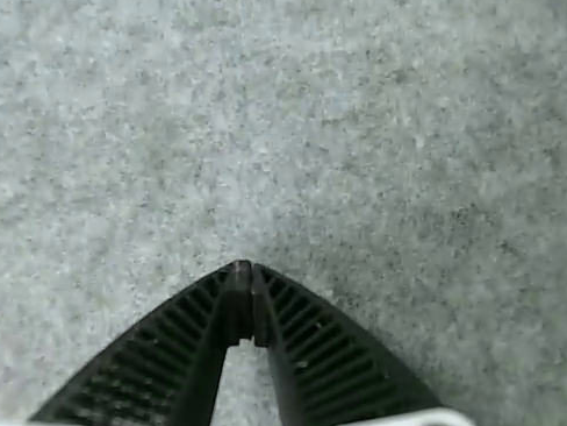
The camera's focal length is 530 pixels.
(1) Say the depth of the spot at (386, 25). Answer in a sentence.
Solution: The spot at (386, 25) sits 132 mm from the camera.
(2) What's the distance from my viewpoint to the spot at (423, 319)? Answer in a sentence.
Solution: The distance from the camera to the spot at (423, 319) is 126 mm.
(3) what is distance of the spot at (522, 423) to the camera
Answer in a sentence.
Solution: The camera depth at the spot at (522, 423) is 123 mm.
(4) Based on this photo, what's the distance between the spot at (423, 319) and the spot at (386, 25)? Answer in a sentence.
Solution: distance from the spot at (423, 319) to the spot at (386, 25) is roughly 73 mm
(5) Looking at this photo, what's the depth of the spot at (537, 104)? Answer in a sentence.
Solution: Along the camera's viewing axis, the spot at (537, 104) is 128 mm out.
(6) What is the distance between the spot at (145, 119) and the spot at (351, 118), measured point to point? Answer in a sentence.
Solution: As the crow flies, the spot at (145, 119) to the spot at (351, 118) is 53 mm.
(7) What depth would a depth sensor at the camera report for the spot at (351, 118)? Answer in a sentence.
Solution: From the viewpoint of this photo, the spot at (351, 118) is 131 mm away.
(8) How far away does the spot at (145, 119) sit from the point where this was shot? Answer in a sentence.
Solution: The spot at (145, 119) sits 135 mm from the camera.
